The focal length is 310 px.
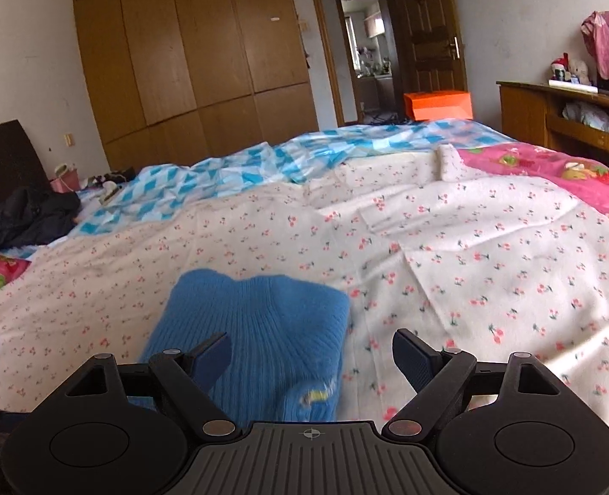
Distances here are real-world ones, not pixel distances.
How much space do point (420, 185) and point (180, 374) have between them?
1.530 feet

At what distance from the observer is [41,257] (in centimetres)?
63.1

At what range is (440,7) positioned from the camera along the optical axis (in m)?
1.836

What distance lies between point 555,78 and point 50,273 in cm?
209.6

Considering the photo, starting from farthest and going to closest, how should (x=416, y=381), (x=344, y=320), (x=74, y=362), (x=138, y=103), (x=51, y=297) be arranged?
(x=138, y=103)
(x=51, y=297)
(x=74, y=362)
(x=344, y=320)
(x=416, y=381)

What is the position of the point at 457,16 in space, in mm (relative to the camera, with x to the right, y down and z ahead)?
(1156, -1800, 1759)

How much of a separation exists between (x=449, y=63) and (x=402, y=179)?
2250 millimetres

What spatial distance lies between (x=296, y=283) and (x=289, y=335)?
7.4 cm

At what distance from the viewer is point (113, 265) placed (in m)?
0.496

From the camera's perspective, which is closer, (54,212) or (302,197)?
(302,197)

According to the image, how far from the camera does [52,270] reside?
1.816 feet

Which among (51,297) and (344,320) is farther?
(51,297)

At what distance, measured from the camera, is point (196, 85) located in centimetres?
199.6

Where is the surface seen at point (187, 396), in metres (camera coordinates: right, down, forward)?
(-0.028, 0.035, 0.065)

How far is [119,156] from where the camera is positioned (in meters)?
2.136

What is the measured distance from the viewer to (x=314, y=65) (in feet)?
7.606

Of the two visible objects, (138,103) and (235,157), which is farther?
(138,103)

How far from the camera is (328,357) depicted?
0.220 m

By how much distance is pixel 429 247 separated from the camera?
1.138 feet

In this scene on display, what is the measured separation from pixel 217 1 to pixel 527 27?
6.818ft

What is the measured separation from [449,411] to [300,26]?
8.896 feet

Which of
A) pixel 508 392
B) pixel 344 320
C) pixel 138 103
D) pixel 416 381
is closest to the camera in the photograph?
pixel 508 392

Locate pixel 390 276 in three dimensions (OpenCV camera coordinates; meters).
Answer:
(0.088, 0.029, 0.319)
